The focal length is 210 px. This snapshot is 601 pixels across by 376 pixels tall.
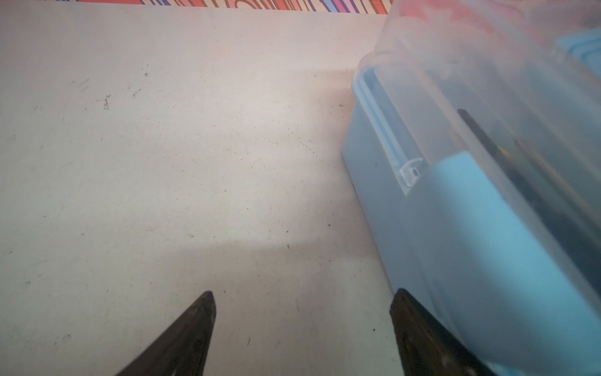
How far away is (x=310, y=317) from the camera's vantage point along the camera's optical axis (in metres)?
0.14

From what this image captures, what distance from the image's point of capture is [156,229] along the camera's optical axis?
155mm

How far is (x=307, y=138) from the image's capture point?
209 millimetres

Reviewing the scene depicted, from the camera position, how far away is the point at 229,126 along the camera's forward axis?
0.21 m

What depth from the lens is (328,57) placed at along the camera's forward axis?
28.8 centimetres

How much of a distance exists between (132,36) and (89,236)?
26.5cm

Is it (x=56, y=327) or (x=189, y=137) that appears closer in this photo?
(x=56, y=327)

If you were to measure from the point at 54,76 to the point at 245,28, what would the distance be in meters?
0.23

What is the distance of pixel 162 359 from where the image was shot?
64 mm

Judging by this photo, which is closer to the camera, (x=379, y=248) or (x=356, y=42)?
(x=379, y=248)

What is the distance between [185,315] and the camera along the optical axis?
7.8cm

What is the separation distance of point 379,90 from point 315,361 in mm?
155

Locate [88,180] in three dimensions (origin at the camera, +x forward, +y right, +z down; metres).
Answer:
(0.170, -0.174, -0.003)

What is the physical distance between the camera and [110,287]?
0.13 meters

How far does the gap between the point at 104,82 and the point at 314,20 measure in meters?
0.30

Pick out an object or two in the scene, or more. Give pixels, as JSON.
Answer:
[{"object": "blue latch", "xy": [481, 234]}]

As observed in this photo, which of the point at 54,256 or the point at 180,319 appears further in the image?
the point at 54,256

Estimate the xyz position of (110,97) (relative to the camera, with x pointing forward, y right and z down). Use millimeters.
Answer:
(218, -200, -85)
